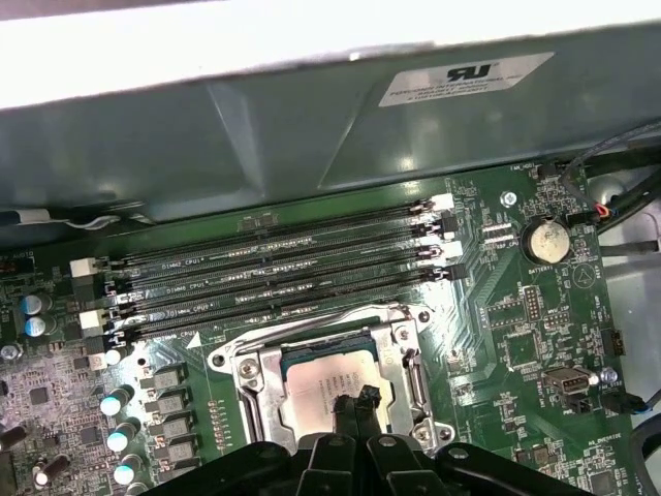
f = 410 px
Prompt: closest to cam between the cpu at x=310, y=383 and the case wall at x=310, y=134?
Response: case wall

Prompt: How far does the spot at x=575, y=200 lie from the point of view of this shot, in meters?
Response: 0.202

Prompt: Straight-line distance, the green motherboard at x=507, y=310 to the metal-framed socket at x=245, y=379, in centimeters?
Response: 12.7

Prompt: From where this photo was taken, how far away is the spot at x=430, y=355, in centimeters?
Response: 19.2

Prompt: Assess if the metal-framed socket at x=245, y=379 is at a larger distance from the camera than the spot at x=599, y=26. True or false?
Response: True

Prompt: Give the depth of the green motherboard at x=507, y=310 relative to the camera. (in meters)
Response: 0.197

